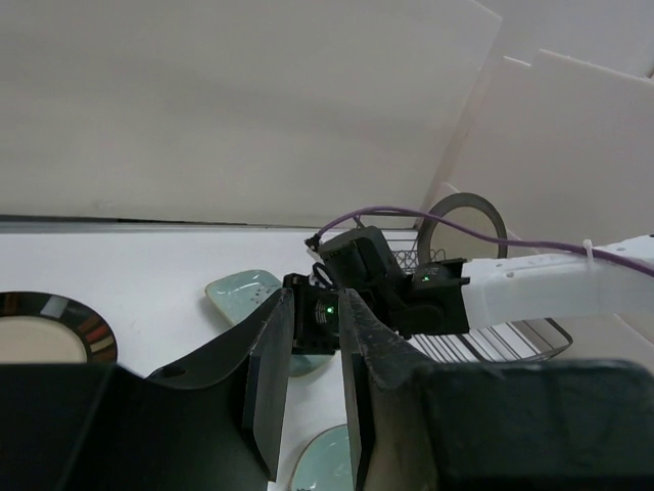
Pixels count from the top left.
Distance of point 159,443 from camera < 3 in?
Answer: Yes
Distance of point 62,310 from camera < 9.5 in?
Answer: No
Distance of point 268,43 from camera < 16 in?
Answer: No
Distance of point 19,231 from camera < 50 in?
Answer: Yes
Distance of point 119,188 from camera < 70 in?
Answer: Yes
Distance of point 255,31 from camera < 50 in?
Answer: Yes
